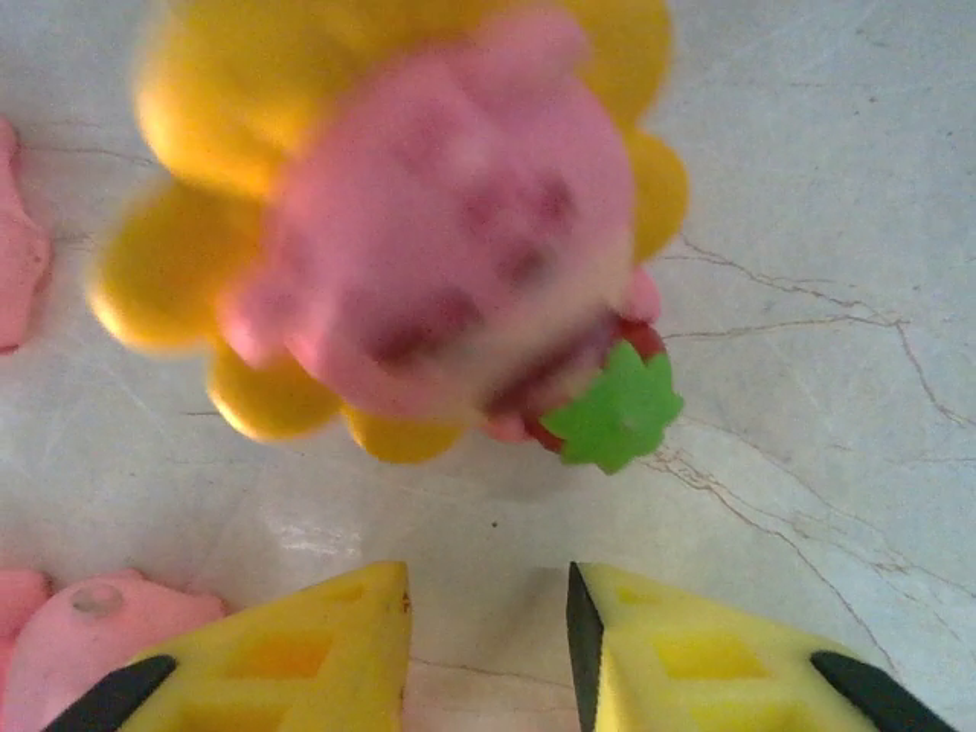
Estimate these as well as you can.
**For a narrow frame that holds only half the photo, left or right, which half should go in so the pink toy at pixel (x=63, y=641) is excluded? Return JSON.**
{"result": "right"}

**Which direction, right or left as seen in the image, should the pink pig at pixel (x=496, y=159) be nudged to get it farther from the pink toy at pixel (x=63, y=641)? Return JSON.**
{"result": "right"}

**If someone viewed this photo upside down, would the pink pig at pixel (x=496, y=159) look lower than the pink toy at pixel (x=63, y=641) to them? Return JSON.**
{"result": "yes"}

